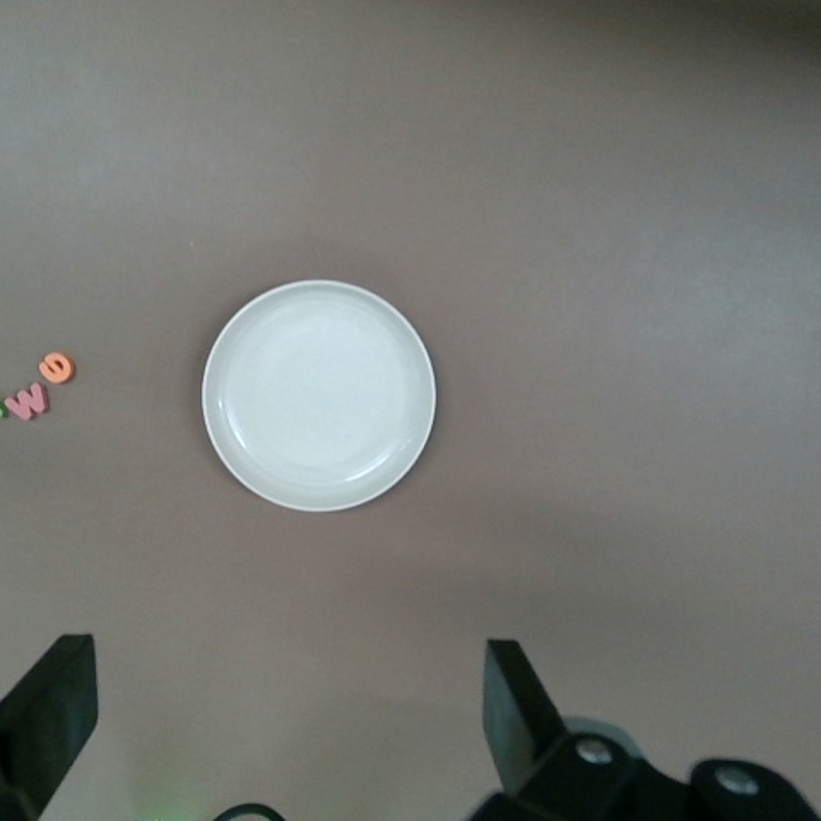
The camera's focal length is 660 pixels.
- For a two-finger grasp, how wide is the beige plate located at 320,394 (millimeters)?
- 203 mm
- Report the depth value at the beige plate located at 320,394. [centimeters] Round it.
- 58 cm
